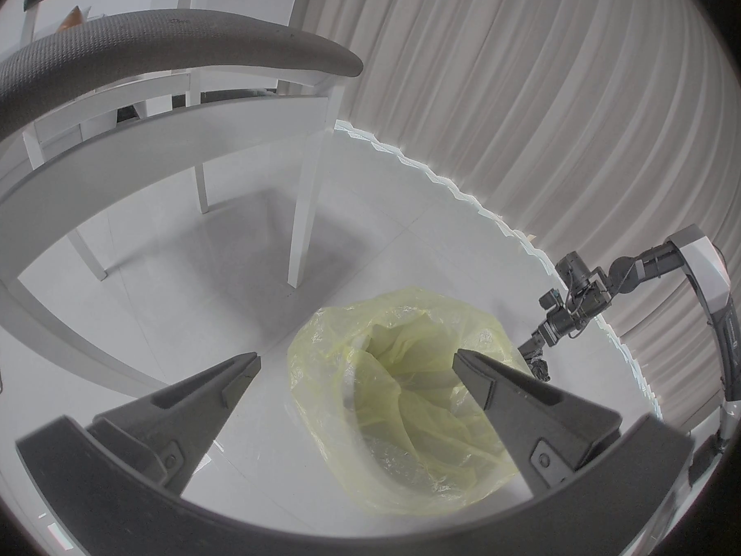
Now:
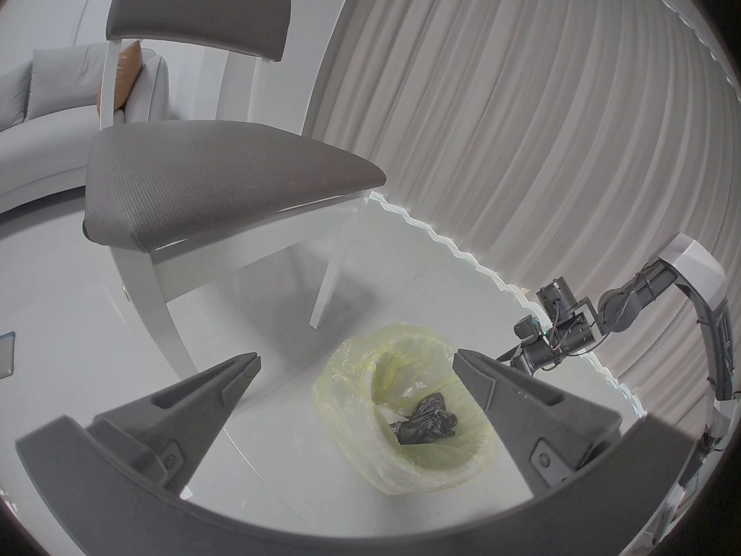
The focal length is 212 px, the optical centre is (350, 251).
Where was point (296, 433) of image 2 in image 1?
[278, 417]
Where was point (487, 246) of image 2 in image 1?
[491, 189]
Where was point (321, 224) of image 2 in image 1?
[259, 135]
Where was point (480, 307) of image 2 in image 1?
[485, 254]
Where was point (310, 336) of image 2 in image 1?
[289, 298]
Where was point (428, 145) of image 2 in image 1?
[423, 75]
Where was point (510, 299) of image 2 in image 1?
[516, 246]
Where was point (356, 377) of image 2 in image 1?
[330, 370]
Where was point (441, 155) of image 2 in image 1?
[438, 85]
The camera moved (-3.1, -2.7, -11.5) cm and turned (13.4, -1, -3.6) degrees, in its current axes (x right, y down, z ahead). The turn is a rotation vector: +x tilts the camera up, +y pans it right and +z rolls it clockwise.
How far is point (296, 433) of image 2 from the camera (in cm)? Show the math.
Same point in image 1: (278, 417)
Lens distortion: too large to triangulate
Depth ≈ 34.0 cm
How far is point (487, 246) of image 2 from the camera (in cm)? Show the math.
Same point in image 1: (491, 189)
Lens distortion: too large to triangulate
Depth ≈ 123.6 cm
